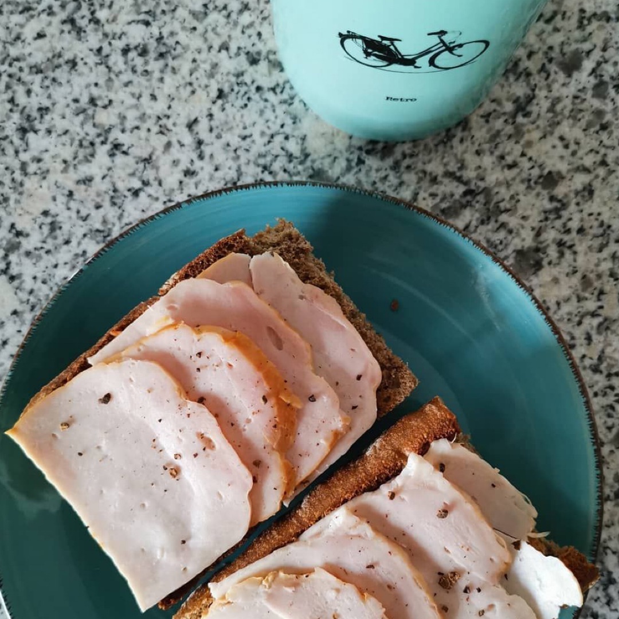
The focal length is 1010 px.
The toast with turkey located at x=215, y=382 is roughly 3.3 in across.
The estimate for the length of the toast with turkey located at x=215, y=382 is 4.7 in.
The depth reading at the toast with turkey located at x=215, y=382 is 13.7 in.
